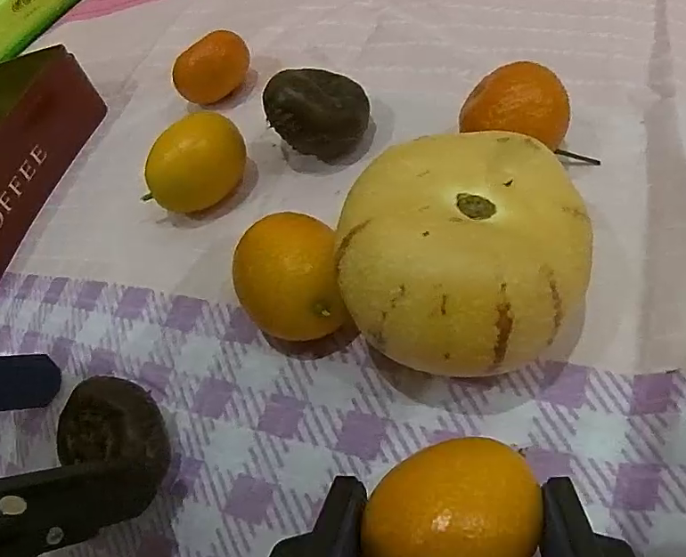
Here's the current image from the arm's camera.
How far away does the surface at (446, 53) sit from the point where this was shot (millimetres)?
228mm
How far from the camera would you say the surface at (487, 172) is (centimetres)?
12.4cm
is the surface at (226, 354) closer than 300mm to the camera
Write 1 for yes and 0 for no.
1
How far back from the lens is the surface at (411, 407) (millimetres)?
146mm
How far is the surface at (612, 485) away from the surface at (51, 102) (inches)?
11.6in
